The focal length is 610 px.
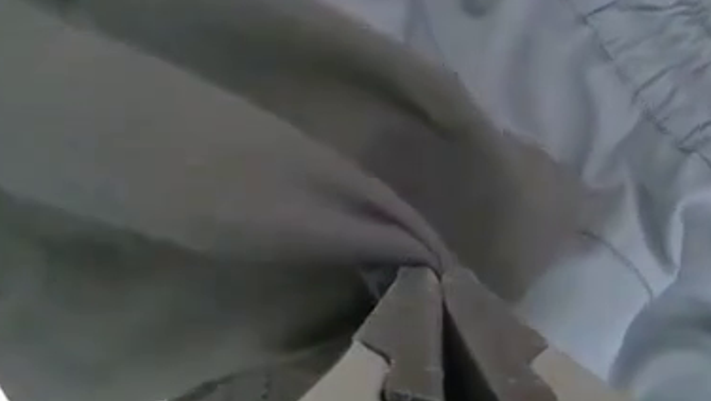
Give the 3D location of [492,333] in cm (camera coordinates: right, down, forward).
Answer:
(1.7, 1.7, 7.7)

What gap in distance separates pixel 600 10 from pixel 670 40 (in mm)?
25

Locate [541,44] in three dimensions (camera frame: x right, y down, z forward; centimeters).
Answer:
(6.2, -5.2, 20.0)

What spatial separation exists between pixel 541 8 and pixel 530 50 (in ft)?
0.051

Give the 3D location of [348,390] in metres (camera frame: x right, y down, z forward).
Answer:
(-0.001, 0.019, 0.063)

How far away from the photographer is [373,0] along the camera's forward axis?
19.9cm

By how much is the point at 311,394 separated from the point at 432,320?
24 millimetres

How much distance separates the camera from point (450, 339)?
0.266ft

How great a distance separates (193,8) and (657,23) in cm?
14.8

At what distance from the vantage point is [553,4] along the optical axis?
202 millimetres

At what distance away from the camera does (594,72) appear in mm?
198

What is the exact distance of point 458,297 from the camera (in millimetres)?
89

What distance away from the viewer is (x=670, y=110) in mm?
196

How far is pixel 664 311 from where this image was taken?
0.192 m

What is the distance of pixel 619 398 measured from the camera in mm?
61

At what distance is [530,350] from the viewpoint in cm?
7.2
